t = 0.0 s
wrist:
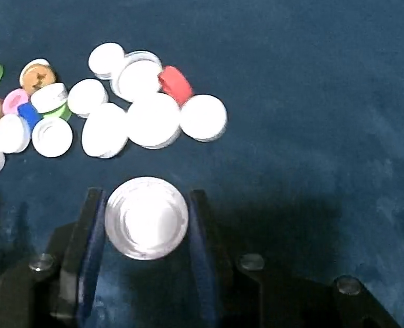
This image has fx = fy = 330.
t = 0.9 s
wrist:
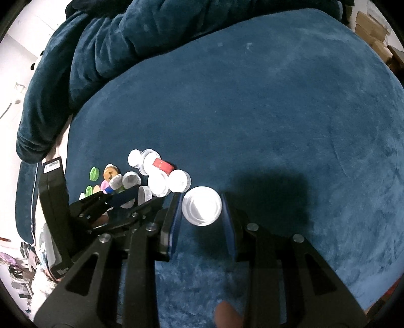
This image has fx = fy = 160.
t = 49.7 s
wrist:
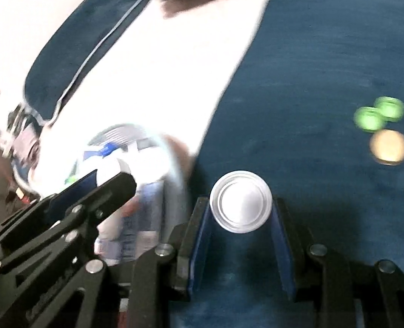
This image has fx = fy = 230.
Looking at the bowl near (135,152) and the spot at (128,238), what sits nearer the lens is the spot at (128,238).
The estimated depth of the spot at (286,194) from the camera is 235 mm.
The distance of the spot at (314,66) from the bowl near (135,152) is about 258 mm.
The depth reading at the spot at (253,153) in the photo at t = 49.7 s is 273 mm.
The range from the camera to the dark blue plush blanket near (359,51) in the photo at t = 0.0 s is 227 mm.
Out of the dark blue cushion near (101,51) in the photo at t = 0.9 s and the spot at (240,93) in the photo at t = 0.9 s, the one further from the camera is the dark blue cushion near (101,51) in the photo at t = 0.9 s.
